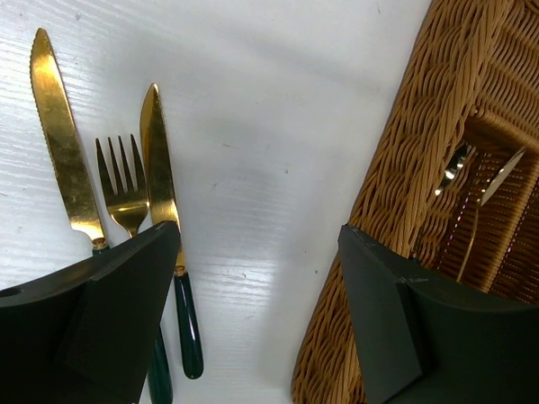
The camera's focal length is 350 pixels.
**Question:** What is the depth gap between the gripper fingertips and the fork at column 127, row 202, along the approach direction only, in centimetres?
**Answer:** 4.2 cm

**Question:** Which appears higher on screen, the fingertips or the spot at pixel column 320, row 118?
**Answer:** The spot at pixel column 320, row 118

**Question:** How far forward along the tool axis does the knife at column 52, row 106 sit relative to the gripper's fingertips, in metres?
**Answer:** 0.064 m

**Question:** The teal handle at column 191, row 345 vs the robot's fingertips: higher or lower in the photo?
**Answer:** Lower

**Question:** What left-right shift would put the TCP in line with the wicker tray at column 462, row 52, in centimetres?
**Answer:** Right: 12.2 cm

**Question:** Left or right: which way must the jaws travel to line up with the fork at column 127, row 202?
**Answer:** Left

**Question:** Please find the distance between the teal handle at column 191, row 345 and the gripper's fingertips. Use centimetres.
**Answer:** 13.2 cm

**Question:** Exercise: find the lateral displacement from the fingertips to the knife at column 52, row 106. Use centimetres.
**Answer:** Left: 10.6 cm

